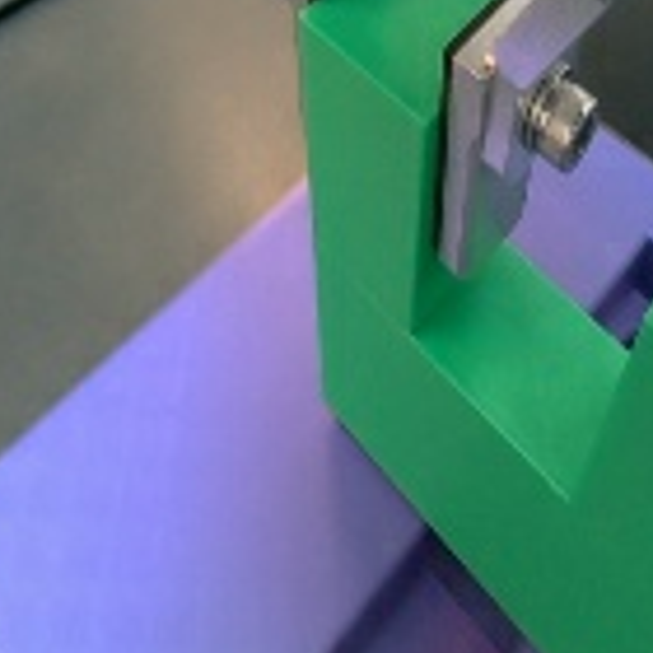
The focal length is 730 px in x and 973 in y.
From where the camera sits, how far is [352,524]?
19.7 centimetres

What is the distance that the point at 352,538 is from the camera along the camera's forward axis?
19.5cm

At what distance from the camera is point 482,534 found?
0.570 ft

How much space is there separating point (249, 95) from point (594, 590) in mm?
269

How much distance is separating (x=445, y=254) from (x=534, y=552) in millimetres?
55

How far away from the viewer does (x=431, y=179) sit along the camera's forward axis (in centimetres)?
13.1

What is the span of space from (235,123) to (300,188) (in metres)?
0.112

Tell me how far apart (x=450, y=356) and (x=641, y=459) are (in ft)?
0.157

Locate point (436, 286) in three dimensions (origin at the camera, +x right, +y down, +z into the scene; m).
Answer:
(0.023, -0.006, 0.153)

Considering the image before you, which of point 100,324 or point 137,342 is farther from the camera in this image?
point 100,324

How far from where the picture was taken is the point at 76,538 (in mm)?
201

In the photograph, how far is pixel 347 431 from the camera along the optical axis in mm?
210

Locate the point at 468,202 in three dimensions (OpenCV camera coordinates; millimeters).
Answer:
(26, -17, 130)

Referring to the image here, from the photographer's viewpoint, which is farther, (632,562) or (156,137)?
(156,137)

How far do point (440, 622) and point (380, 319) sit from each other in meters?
0.078

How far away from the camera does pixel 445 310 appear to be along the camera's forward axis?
160mm

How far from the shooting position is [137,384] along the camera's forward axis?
223 millimetres

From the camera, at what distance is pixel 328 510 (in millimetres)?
199

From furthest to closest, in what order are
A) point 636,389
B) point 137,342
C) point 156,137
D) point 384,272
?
point 156,137 > point 137,342 > point 384,272 > point 636,389

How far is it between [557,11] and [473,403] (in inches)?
2.47

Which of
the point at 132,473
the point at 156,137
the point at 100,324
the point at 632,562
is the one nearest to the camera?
the point at 632,562

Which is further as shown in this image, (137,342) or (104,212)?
(104,212)

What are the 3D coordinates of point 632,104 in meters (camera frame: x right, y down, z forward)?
(0.141, -0.077, 0.327)
